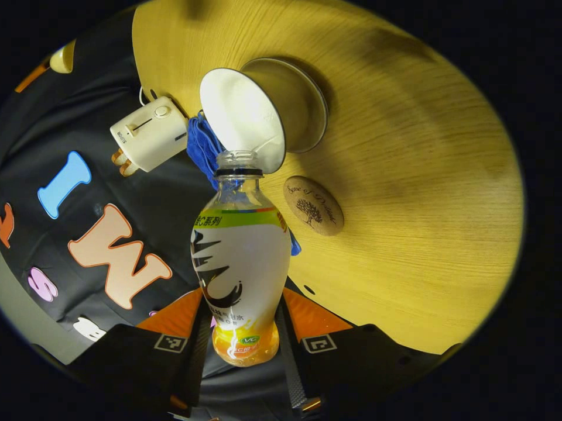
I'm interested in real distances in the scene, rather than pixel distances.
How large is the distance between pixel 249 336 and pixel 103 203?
63.2 cm

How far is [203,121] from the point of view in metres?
0.23

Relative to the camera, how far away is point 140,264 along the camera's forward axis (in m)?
0.45

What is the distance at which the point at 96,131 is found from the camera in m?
0.35

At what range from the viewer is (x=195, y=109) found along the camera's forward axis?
0.23m

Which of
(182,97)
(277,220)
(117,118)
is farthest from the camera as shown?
(117,118)

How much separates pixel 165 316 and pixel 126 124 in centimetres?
34.6

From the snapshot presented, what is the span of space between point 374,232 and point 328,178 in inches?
2.72

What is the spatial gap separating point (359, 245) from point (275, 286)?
0.13m

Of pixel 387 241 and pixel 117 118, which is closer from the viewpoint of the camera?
pixel 387 241

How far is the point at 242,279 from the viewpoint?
80mm

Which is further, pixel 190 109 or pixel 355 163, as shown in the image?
pixel 190 109

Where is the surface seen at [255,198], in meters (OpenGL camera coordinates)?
(-0.013, 0.007, -0.096)

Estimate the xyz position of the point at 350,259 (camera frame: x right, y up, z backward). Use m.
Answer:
(0.090, -0.068, -0.217)

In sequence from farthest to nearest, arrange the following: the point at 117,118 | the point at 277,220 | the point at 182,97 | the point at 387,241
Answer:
1. the point at 117,118
2. the point at 182,97
3. the point at 387,241
4. the point at 277,220

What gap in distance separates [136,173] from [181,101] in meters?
0.36

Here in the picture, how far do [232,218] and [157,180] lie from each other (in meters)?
0.54

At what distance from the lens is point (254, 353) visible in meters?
0.09

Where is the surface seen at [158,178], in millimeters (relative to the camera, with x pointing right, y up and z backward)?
(-373, 119, -481)

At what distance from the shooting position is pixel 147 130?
0.24 metres

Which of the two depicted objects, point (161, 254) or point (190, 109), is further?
point (161, 254)

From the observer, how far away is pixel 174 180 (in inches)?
19.85

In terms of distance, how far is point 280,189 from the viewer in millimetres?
236
